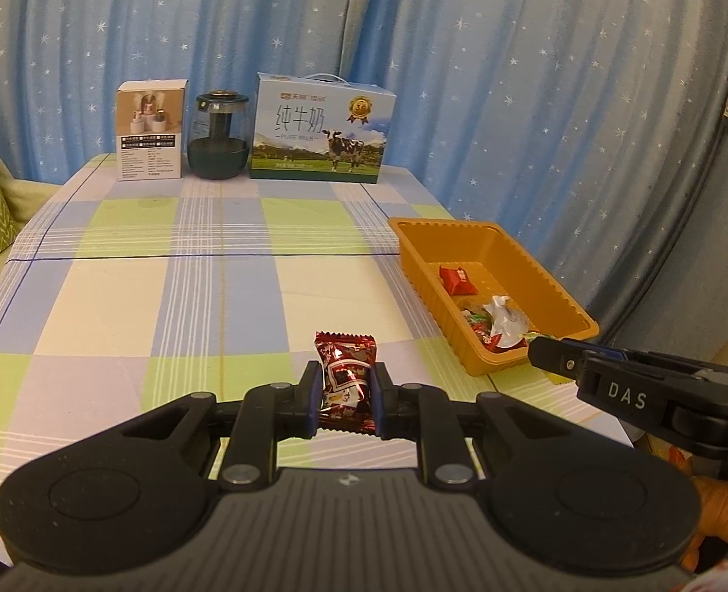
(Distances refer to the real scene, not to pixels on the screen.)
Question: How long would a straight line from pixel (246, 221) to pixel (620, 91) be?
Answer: 109.4 cm

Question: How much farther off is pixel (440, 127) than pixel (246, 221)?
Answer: 32.5 cm

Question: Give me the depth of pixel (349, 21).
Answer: 64.7 cm

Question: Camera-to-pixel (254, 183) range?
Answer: 64.7 cm

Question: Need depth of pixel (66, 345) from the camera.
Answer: 28.6 cm

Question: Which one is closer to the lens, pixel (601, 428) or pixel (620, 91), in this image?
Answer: Pixel (601, 428)

